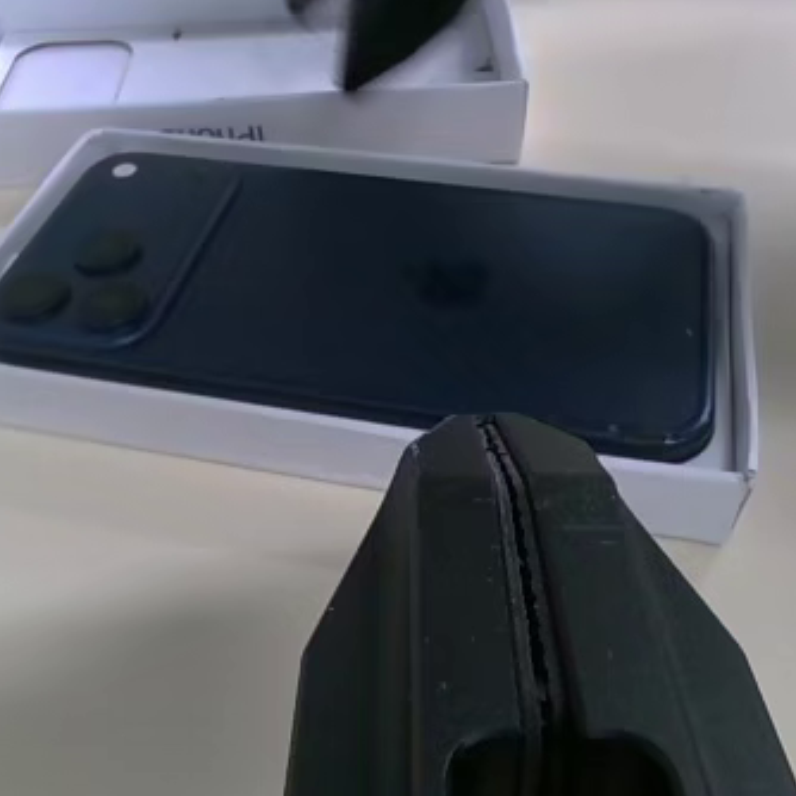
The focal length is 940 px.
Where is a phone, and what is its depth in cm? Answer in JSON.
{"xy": [430, 311], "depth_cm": 18.9}
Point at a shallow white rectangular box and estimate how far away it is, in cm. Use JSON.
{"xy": [694, 499], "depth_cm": 16.8}
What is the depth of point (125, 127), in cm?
24.7
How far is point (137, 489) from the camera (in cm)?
19.0
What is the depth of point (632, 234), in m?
0.208
